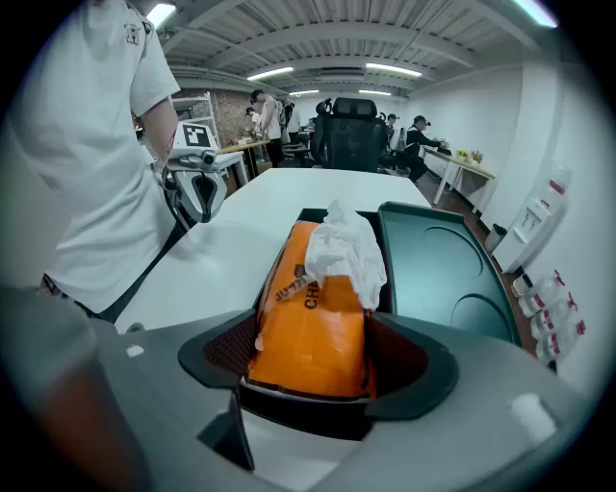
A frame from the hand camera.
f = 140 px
Input: Depth estimate for pixel x=341, y=111, please. In centimetres, please.
Output: 90.6 cm
Input: Identify the one closer to the camera: pixel x=324, y=307 or pixel x=422, y=163.
Output: pixel x=324, y=307
Input: Depth of pixel x=248, y=241 from the viewer? In centimetres, please.
Output: 27.1 cm
Input: Camera distance of pixel x=399, y=191? In centimetres, please.
Output: 40.3 cm
Input: camera to pixel x=423, y=181 distance pls
In centimetres, please.
Output: 265.5 cm
